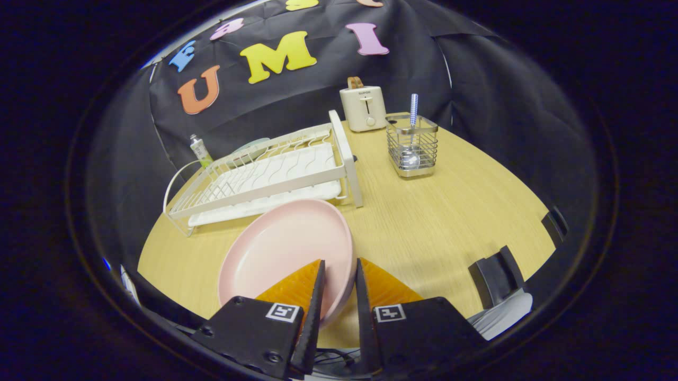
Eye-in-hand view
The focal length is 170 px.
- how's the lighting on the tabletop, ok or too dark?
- The tabletop is well lit, though the edges of the fisheye frame go black.
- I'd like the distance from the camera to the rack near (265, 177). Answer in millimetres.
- 378 mm.
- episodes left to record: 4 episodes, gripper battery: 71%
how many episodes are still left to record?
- There are 4 episodes left to record.
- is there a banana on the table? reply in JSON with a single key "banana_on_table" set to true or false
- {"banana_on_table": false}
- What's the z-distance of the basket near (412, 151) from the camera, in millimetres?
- 260 mm.
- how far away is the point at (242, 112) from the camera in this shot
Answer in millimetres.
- 652 mm.
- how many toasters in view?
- one toaster
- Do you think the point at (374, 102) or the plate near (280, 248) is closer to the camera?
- The plate near (280, 248).
